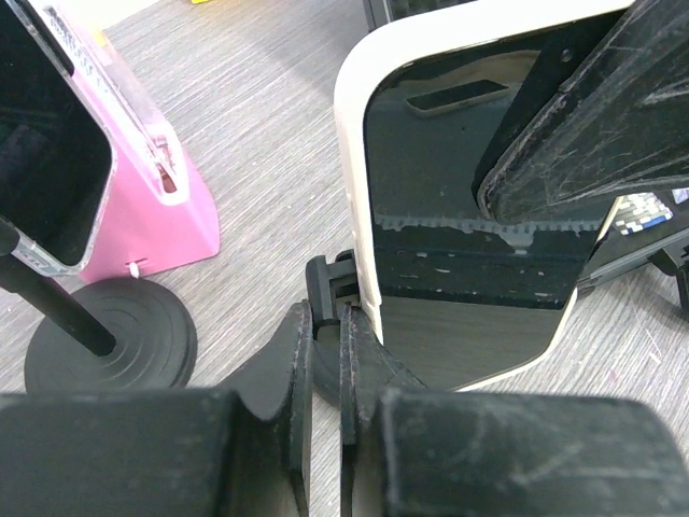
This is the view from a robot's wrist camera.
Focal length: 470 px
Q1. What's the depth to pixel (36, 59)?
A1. approx. 16.8 centimetres

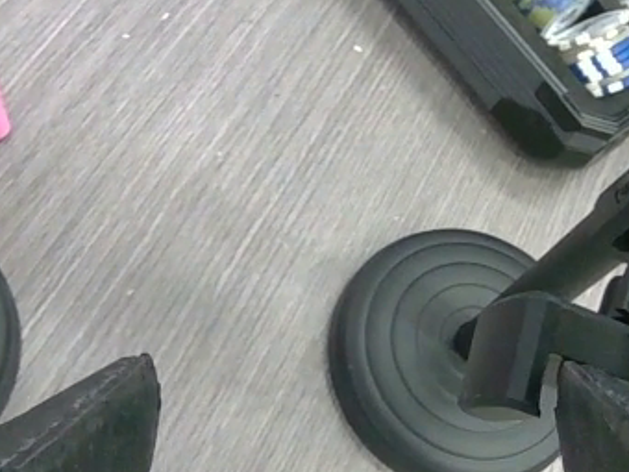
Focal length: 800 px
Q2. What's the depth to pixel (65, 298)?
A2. approx. 31.4 centimetres

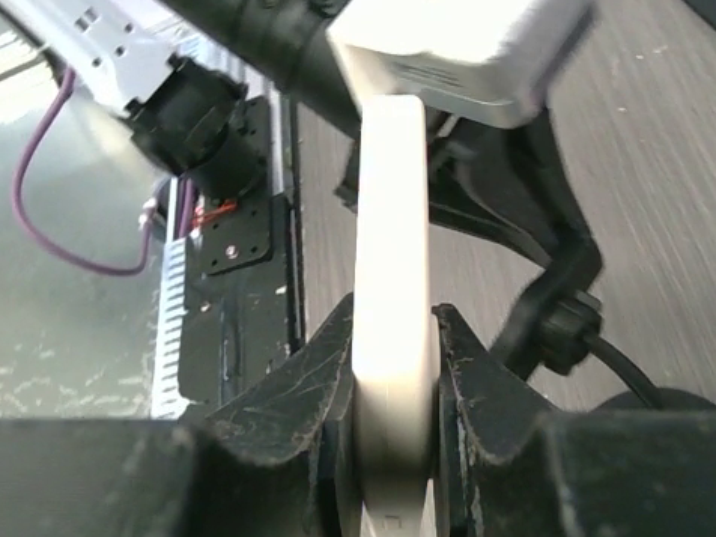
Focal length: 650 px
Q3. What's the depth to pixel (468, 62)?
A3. approx. 13.3 centimetres

